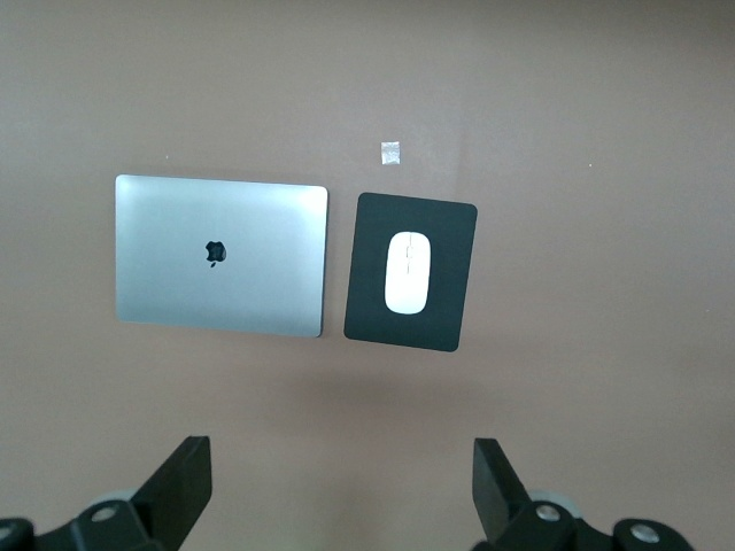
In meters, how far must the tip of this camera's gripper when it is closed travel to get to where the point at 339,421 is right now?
0.516

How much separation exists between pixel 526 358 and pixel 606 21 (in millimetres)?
452

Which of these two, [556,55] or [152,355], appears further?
[152,355]

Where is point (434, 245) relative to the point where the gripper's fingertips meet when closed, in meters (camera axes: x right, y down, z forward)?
(0.098, -0.111, 0.448)

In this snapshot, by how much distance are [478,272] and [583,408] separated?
24.7cm

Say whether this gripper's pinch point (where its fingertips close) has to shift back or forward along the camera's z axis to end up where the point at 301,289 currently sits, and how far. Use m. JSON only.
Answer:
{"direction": "forward", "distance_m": 0.459}

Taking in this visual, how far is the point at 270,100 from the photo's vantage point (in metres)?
0.602

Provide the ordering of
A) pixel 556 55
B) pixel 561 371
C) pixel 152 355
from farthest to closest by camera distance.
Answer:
pixel 152 355, pixel 561 371, pixel 556 55

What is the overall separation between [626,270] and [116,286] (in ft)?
2.361

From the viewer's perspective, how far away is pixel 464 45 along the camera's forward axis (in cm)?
57.6

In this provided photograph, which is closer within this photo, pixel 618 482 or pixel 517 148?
pixel 517 148

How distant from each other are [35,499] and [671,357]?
994 mm

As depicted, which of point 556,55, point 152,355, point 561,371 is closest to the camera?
point 556,55

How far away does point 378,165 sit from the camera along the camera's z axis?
1.982 feet

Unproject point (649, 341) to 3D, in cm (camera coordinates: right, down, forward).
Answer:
(38.4, 8.4, 61.0)

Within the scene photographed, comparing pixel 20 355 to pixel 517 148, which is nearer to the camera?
pixel 517 148

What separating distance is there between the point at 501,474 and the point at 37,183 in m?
0.762

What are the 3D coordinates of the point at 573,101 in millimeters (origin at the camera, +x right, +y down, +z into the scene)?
(264, -233, 575)

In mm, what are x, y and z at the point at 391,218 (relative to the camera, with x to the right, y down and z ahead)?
(27, -85, 612)

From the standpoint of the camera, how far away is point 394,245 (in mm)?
616

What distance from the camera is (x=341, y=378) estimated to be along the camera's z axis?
64.8 centimetres

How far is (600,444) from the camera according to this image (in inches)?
24.98

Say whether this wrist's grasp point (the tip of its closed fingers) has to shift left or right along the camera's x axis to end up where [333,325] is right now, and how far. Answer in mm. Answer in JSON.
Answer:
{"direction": "left", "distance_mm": 43}

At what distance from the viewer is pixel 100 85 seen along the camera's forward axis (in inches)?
24.26

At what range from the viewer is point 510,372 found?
63.0 centimetres

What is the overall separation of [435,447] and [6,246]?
705 millimetres

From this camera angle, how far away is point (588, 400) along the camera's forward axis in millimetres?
627
